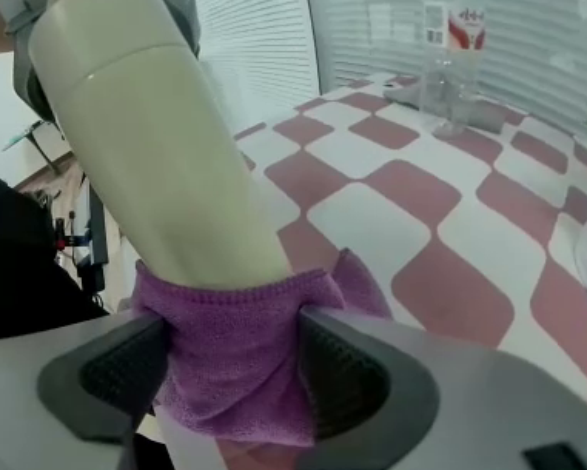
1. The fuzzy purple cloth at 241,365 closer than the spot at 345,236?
Yes
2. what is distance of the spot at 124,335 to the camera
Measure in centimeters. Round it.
7
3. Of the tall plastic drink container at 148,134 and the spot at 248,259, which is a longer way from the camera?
spot at 248,259
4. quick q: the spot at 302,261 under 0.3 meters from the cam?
Yes
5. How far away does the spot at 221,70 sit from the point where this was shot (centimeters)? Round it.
103
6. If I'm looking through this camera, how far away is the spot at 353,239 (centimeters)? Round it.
20
